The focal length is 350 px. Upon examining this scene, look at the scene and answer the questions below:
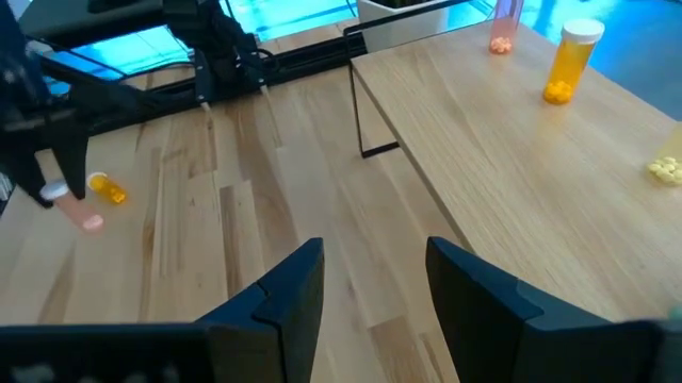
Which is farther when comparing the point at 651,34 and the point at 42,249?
the point at 651,34

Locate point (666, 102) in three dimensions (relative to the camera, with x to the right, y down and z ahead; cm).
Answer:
(159.6, -44.7, 171.2)

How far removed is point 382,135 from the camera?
0.512m

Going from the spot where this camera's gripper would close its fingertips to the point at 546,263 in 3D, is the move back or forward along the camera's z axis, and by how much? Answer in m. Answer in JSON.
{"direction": "forward", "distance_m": 0.094}

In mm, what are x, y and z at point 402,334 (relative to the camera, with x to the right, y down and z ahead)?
(52, 136, 328)

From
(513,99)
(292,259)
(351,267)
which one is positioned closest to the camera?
(292,259)

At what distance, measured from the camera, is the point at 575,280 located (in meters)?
0.195

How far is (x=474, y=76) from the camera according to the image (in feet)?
1.088

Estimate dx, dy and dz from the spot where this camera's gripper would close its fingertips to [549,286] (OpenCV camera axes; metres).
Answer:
(0.104, 0.035, 0.085)

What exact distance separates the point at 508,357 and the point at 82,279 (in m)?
0.494

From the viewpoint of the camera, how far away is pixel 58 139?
308 mm

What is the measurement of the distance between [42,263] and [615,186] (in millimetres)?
608

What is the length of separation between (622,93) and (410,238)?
0.236 m

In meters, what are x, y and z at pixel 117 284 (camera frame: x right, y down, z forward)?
(-0.267, 0.108, 0.398)

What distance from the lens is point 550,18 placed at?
7.781 ft

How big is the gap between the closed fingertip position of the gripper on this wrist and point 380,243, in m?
0.290

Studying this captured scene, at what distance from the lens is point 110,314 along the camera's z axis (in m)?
0.375

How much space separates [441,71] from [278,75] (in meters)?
0.372

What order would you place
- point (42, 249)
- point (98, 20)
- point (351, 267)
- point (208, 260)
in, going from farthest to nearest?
1. point (98, 20)
2. point (42, 249)
3. point (208, 260)
4. point (351, 267)

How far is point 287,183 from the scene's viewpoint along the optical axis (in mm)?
471

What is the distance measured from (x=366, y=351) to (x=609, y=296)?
0.206m

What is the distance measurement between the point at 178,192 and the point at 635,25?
9.535 ft

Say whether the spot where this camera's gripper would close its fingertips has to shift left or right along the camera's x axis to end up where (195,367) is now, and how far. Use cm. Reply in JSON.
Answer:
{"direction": "left", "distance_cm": 2.7}

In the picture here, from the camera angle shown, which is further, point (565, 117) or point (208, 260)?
point (208, 260)

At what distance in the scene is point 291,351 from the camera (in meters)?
0.066

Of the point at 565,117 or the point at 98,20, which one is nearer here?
the point at 565,117

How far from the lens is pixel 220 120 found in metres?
0.585
